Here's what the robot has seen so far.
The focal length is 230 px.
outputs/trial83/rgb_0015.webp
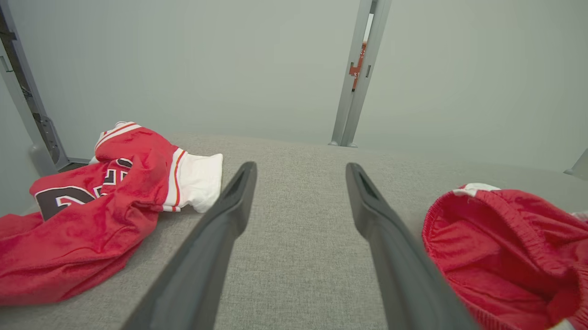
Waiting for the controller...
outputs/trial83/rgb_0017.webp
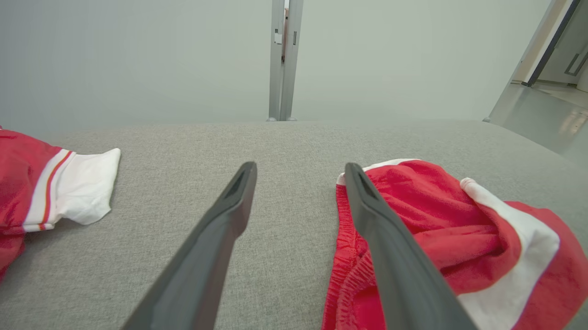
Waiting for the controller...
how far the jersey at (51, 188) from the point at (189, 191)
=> About 13 cm
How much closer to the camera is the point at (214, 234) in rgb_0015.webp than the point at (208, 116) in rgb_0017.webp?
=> 61 cm
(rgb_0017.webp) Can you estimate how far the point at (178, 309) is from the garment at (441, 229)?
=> About 20 cm
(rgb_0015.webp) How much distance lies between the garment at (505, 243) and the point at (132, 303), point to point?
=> About 33 cm
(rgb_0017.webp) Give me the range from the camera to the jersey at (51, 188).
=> About 21 cm
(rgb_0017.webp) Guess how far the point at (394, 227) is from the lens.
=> About 7 cm
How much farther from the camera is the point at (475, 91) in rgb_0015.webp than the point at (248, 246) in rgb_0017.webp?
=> 49 cm
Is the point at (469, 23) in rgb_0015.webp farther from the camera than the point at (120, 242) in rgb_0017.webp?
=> Yes
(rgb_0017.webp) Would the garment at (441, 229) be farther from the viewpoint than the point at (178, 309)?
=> Yes
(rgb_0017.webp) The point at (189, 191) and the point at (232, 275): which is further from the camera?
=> The point at (189, 191)
